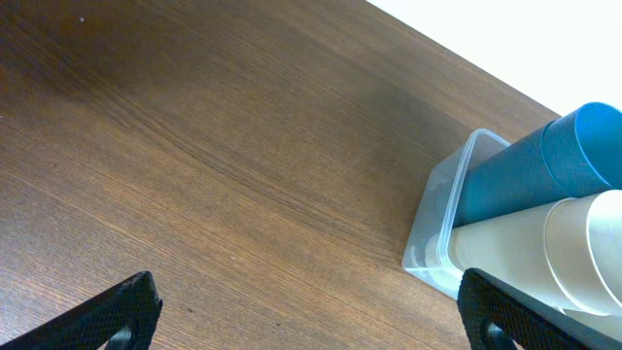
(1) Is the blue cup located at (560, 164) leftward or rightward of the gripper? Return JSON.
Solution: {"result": "right"}
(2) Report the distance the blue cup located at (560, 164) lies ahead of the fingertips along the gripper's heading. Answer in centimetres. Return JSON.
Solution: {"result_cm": 17.3}
